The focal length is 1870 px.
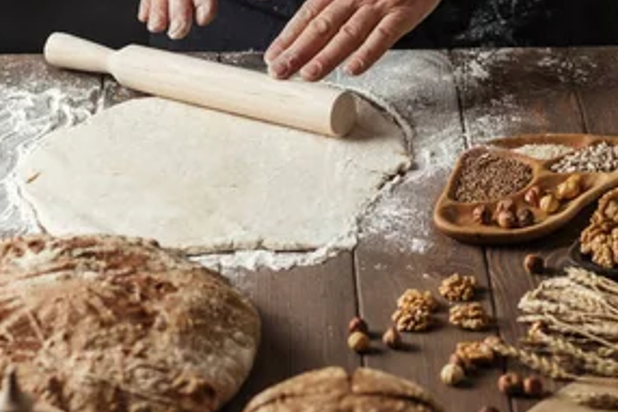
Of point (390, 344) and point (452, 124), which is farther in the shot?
point (452, 124)

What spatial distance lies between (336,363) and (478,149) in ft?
2.10

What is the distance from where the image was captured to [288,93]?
10.3 feet

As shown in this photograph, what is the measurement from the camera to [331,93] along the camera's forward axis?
10.2 feet

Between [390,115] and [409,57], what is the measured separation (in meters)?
0.27

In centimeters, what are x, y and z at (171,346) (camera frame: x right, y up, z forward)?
(-18, -18, 239)

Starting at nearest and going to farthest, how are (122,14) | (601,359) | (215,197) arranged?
(601,359) < (215,197) < (122,14)

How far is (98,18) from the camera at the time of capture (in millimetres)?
5503

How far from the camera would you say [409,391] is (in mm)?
2137

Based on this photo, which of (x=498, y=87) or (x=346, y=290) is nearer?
(x=346, y=290)

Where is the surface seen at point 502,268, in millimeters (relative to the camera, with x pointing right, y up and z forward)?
(283, -92, 2754)

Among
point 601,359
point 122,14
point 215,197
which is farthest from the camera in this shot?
point 122,14

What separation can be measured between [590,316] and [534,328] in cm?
8

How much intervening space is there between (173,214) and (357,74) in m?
0.47

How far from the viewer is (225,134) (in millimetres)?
3137

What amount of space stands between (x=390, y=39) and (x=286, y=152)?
0.90 ft

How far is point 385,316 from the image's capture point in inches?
104

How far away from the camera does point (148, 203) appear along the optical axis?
293cm

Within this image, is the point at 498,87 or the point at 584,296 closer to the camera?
the point at 584,296

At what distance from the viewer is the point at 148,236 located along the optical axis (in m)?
2.84

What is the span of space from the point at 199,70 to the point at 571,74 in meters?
0.69

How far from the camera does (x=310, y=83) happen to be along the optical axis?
318 centimetres

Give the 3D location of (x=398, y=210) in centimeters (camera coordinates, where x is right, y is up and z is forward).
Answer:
(14, -1, 292)
